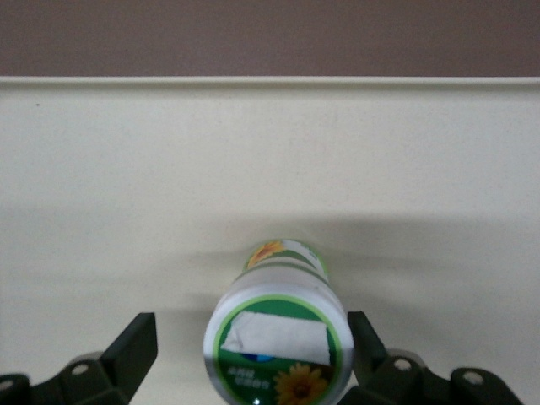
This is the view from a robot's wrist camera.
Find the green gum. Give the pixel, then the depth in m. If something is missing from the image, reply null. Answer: 278,337, 0.114 m
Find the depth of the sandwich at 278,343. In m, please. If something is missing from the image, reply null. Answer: null
